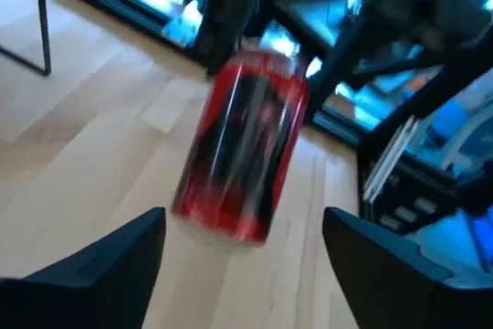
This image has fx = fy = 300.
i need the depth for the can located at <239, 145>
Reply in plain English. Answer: The depth is 16.6 centimeters.
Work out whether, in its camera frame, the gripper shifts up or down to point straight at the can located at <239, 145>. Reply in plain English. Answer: Up, as the camera sees it.
